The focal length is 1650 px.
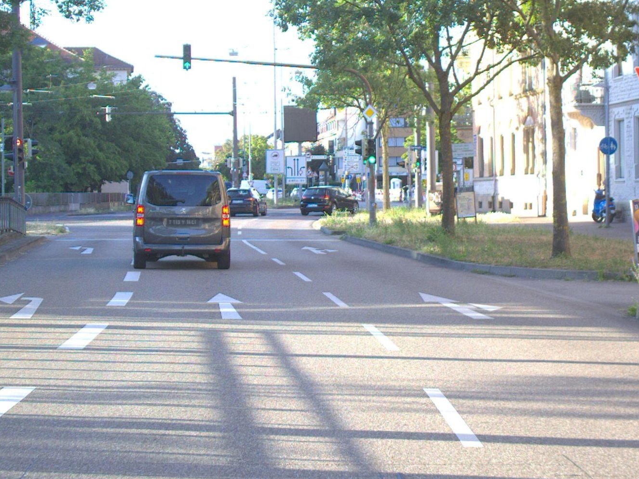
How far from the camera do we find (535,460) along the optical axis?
9662mm

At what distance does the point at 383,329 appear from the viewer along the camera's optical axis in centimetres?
1865

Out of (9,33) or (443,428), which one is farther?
(9,33)

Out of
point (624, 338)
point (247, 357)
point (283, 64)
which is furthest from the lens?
point (283, 64)

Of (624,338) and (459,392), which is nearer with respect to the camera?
(459,392)

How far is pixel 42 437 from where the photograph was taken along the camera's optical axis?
10236 mm

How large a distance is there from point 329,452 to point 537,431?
1668 millimetres

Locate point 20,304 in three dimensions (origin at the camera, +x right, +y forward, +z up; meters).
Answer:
(-3.97, 21.80, -0.86)

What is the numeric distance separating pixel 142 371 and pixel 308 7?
25.9 metres

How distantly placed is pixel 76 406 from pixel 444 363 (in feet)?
14.2

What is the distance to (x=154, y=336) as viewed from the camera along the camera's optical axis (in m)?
17.4

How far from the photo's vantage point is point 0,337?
1713 cm

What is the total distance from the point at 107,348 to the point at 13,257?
18.4 metres

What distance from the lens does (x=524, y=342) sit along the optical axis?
56.2 ft

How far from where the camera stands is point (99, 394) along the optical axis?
12454 millimetres

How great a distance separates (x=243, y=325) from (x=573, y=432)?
8565mm

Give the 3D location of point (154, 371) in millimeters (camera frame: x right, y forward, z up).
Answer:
(-1403, 14018, -1117)

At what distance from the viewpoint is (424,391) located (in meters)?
12.9

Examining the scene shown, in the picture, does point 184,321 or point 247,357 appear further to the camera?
point 184,321

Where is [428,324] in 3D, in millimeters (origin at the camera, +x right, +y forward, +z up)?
(1281, 19484, -986)

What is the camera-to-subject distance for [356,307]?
72.7 ft

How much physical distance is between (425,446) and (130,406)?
2578 millimetres

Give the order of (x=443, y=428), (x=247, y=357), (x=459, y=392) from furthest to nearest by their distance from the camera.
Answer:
(x=247, y=357)
(x=459, y=392)
(x=443, y=428)
